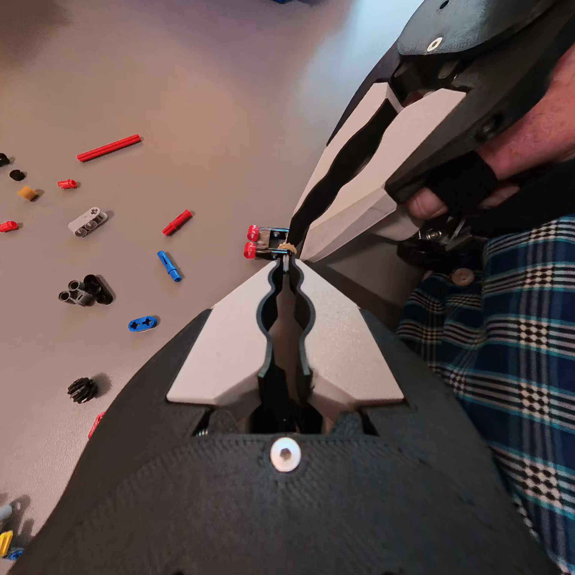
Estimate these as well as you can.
What's the depth to the spot at (513, 236)? Measure in centimeters. Leave out the unit. 9.4
Which sits further from the lens, the spot at (567, 143) or the spot at (109, 124)? spot at (109, 124)
what is distance of the spot at (398, 372) to the camera
Measure in centimeters. Leave out the unit. 7.0
Please tell me the depth of the spot at (116, 43) as seen from the camera. Measure in centimeters. Leave out the unit. 22.5
I need to know if the spot at (528, 277) is closer than 19 cm to the camera. Yes
Please report the distance between the lens and the spot at (157, 464). Measure in centimeters. Leave out the unit. 4.8
Work out how far the spot at (116, 43) is from the spot at (567, 143). Measure in centimeters. Leave out the unit. 34.7
